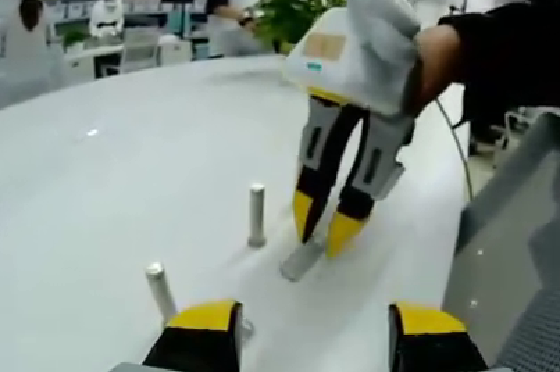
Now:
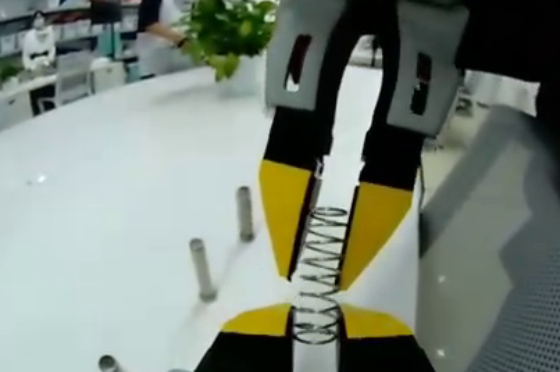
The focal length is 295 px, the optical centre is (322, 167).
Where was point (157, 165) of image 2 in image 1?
[222, 133]
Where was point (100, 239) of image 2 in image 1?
[158, 186]
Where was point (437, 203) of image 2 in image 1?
[481, 202]
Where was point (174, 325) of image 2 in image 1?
[217, 267]
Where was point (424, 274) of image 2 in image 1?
[459, 266]
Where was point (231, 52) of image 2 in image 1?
hidden
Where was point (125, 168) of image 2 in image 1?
[190, 131]
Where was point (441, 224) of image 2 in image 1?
[482, 222]
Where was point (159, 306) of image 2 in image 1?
[206, 249]
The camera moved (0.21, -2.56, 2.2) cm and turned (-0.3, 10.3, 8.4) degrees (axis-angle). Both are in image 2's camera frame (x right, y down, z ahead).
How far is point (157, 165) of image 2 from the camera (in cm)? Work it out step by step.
In image 1: (222, 133)
Lens distortion: too large to triangulate
Depth by eye ≈ 42.0 cm
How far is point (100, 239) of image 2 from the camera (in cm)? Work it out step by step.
In image 1: (158, 186)
Lens distortion: too large to triangulate
Depth by eye ≈ 25.0 cm
